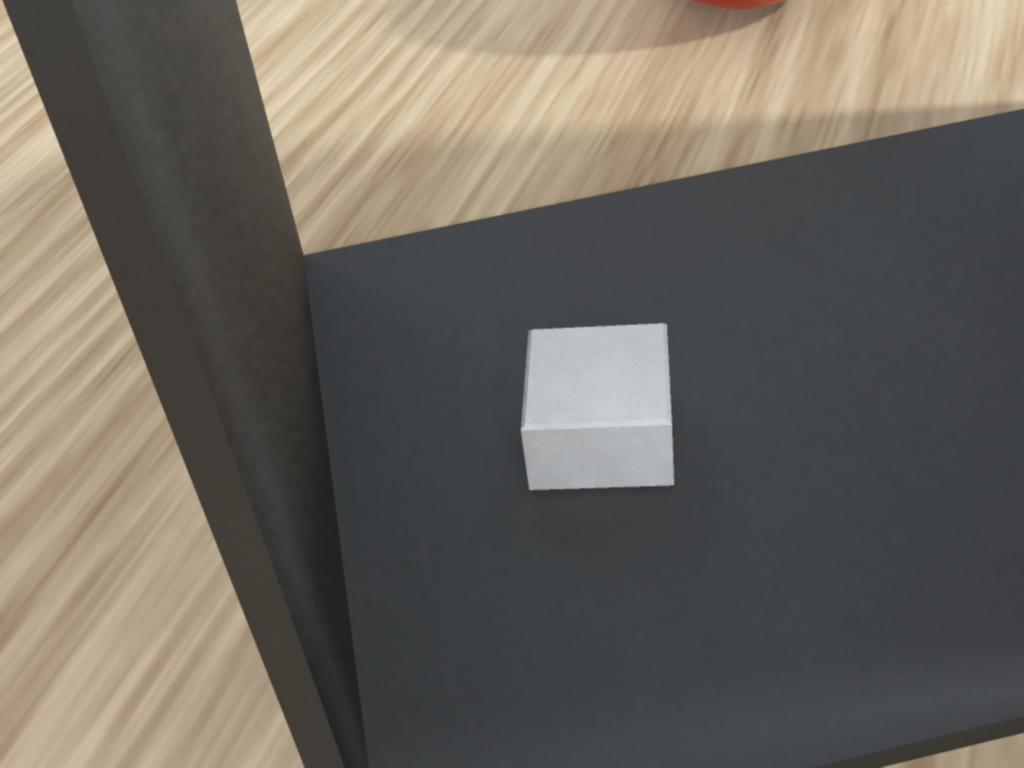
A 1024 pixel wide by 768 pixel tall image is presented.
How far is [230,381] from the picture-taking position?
145mm

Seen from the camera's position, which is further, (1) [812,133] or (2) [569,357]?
(1) [812,133]

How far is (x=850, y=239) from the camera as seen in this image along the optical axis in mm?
302

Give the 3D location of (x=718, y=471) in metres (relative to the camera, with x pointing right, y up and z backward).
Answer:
(0.041, -0.017, -0.250)

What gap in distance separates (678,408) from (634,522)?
33 millimetres

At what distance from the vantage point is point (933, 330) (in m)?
0.28

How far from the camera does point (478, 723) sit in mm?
213

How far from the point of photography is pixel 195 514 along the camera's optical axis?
26.4 centimetres

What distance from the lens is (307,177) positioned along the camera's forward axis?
36.0cm

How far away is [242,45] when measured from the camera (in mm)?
269

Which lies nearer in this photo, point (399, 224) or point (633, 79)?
point (399, 224)

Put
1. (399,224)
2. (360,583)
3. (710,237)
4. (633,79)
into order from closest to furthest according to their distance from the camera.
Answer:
(360,583), (710,237), (399,224), (633,79)

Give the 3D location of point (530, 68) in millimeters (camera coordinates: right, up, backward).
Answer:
(6, 98, -394)

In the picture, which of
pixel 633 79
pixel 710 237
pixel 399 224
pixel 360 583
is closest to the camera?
pixel 360 583

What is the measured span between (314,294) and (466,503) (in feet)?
0.27

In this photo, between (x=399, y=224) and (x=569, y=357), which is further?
(x=399, y=224)

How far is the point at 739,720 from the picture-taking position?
20.8 centimetres

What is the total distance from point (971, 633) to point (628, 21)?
0.836 ft

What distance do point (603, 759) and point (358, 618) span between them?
0.176ft

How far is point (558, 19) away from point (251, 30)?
0.349ft

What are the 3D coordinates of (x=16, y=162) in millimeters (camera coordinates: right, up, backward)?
(-150, 67, -385)

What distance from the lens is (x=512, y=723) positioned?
0.21m

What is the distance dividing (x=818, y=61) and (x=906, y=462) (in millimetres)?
172
